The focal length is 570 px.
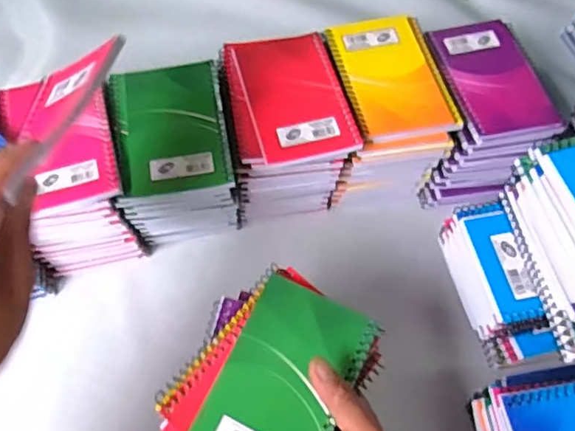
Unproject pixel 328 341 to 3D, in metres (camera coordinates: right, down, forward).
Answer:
(0.027, 0.083, 0.375)

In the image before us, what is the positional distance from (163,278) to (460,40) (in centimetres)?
36.3

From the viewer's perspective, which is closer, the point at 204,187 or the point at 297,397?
the point at 297,397

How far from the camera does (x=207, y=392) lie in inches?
14.42

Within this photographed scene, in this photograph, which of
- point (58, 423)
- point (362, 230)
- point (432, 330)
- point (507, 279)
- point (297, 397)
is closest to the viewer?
point (297, 397)

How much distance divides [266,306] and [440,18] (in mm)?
475

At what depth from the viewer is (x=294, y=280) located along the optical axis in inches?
15.80

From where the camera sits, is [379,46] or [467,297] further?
[379,46]

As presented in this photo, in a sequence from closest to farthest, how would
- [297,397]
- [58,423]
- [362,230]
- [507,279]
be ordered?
[297,397] → [507,279] → [58,423] → [362,230]

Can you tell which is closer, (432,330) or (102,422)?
(102,422)

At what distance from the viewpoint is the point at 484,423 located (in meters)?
0.40

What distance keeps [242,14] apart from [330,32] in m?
0.21

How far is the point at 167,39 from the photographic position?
66.7 centimetres

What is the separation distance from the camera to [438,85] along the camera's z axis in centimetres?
50.4

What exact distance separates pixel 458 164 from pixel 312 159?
146mm

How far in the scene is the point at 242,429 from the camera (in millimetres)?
355

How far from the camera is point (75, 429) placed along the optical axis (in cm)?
46.3

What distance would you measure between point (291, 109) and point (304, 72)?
0.04 meters

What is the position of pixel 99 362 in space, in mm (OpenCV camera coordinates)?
(-164, 129, 487)

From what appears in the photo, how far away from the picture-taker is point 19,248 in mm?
293

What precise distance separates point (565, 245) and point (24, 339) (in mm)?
418

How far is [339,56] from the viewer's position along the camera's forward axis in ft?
1.68

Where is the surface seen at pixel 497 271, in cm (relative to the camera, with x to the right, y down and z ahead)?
(15.2, 4.0, 42.0)
